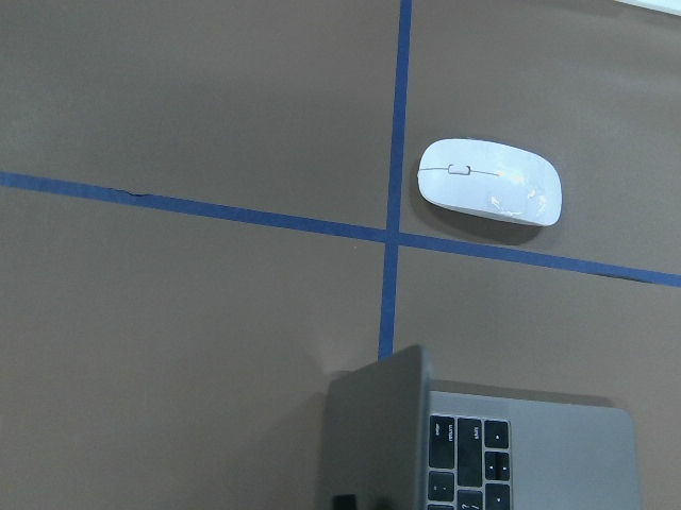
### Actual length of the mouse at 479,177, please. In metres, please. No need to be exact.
0.11 m.

